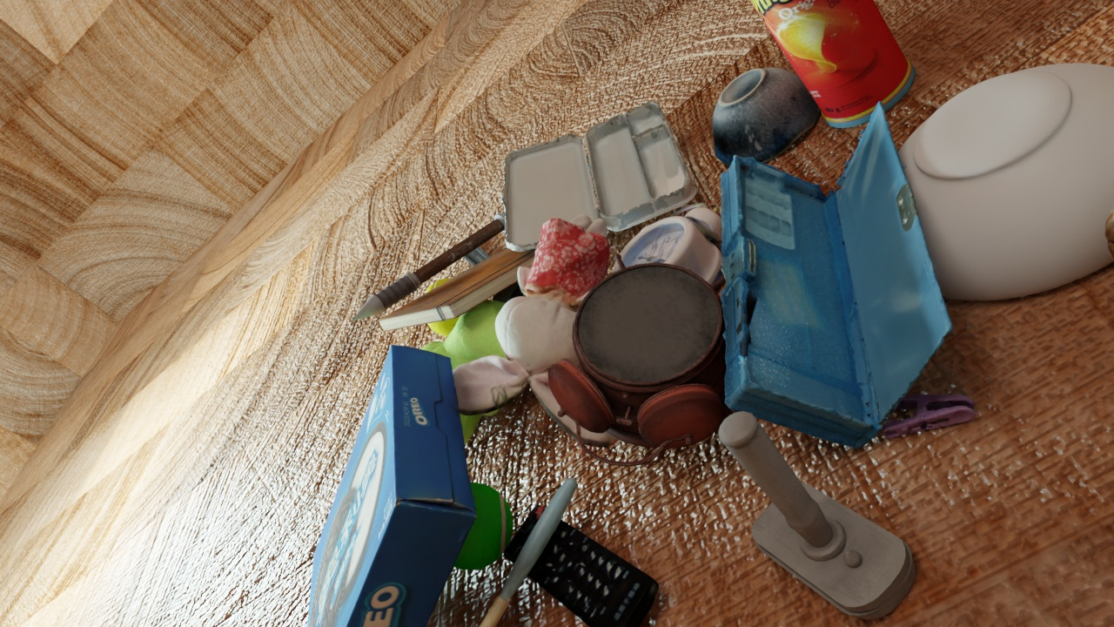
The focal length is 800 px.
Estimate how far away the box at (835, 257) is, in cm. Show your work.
Edge pixels: (876, 107), (874, 436)
Physical size ≈ 20.7 cm
Size in the image = √((876 - 874)² + (436 - 107)²) = 329 px
Depth = focal length · physical size / size in the image = 800 · 20.7 / 329 = 50.3 cm
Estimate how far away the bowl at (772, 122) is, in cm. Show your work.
Edge pixels: (712, 116), (820, 116)
Physical size ≈ 10.1 cm
Size in the image = 820 - 712 = 108 px
Depth = focal length · physical size / size in the image = 800 · 10.1 / 108 = 74.8 cm
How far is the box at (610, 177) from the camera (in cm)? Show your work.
Edge pixels: (503, 215), (680, 150)
Physical size ≈ 19.0 cm
Size in the image = √((680 - 503)² + (215 - 150)²) = 189 px
Depth = focal length · physical size / size in the image = 800 · 19.0 / 189 = 80.4 cm
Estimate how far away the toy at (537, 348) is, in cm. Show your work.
Edge pixels: (511, 299), (611, 443)
Physical size ≈ 14.4 cm
Size in the image = √((611 - 511)² + (443 - 299)²) = 175 px
Depth = focal length · physical size / size in the image = 800 · 14.4 / 175 = 65.8 cm
